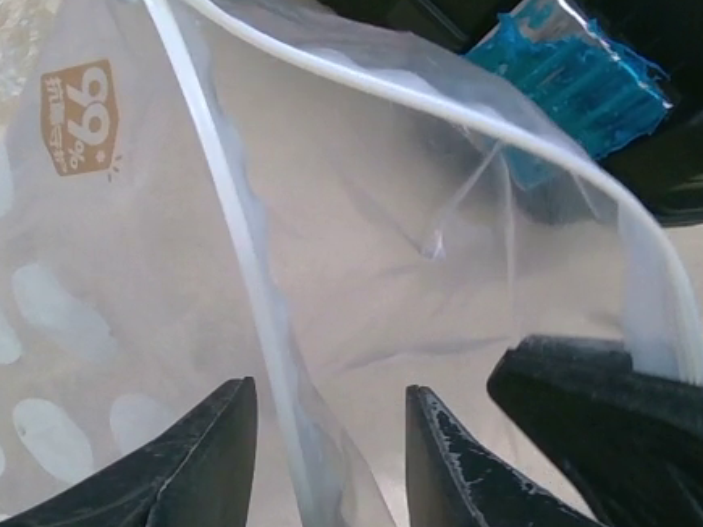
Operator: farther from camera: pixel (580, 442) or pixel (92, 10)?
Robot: pixel (92, 10)
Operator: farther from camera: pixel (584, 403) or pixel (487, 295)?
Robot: pixel (487, 295)
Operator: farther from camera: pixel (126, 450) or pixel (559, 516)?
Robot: pixel (126, 450)
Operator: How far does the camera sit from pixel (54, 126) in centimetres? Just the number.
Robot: 31.8
